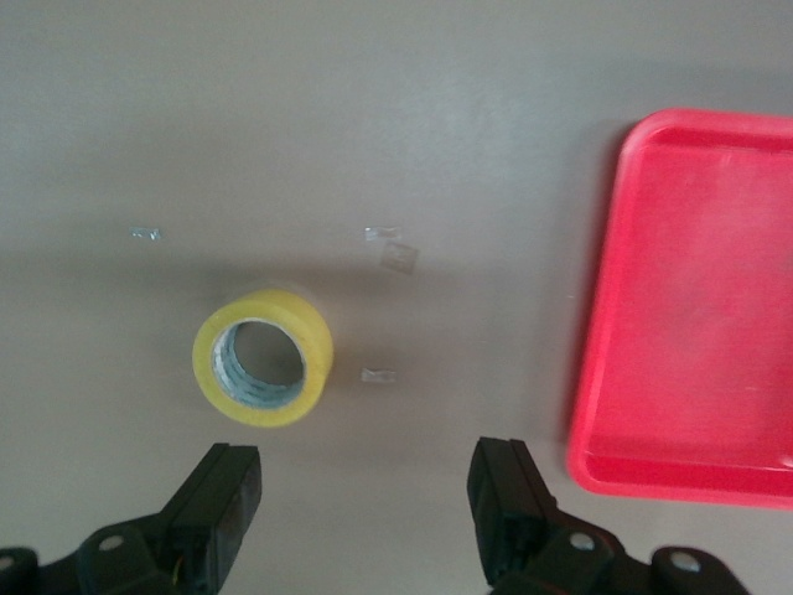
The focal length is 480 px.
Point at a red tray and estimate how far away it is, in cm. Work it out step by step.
Location: (684, 415)
Endpoints: (679, 498), (710, 111)
Span in pixels = √((710 - 679)² + (498 - 111)²) = 388 px
True span ≈ 33.3 cm
Depth = focal length × true span / span in pixels = 480 × 33.3 / 388 = 41.2 cm
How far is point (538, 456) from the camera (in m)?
0.45
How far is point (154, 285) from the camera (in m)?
0.42
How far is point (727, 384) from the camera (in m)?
0.43
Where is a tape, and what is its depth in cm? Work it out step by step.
Location: (254, 402)
Endpoints: (204, 391), (329, 328)
Span in pixels = √((329 - 204)² + (391 - 328)²) = 140 px
True span ≈ 11.4 cm
Depth = focal length × true span / span in pixels = 480 × 11.4 / 140 = 39.1 cm
